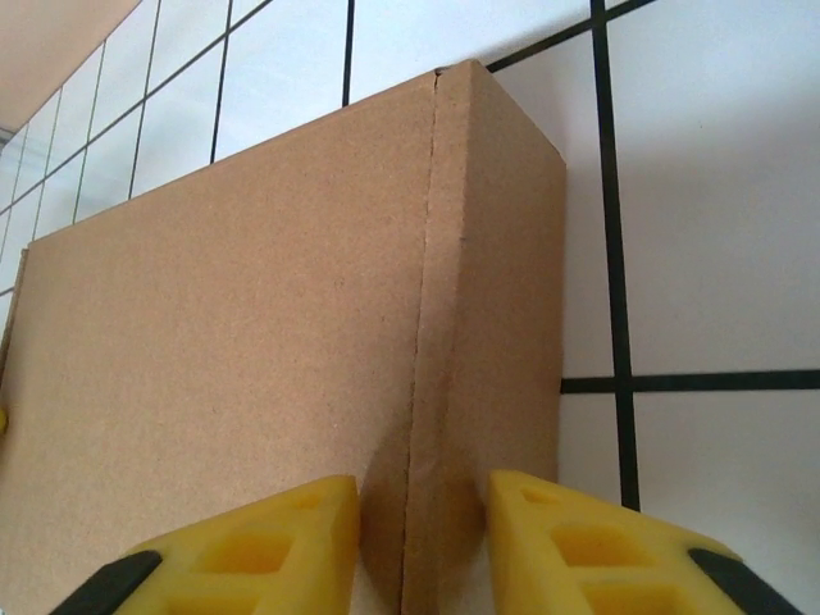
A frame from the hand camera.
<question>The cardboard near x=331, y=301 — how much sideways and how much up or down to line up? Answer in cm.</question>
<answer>The planar move that aligns the end effector with the cardboard near x=331, y=301 is 2.0 centimetres to the left and 2.3 centimetres up.</answer>
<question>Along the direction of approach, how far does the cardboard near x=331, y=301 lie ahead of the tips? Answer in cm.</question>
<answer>Only counting the approach direction, the cardboard near x=331, y=301 is forward of the fingertip plane by 3.7 centimetres.</answer>
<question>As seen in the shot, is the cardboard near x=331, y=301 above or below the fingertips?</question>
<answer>The cardboard near x=331, y=301 appears above the fingertips in the shot.</answer>
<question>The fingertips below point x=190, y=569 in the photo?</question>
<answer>No.</answer>
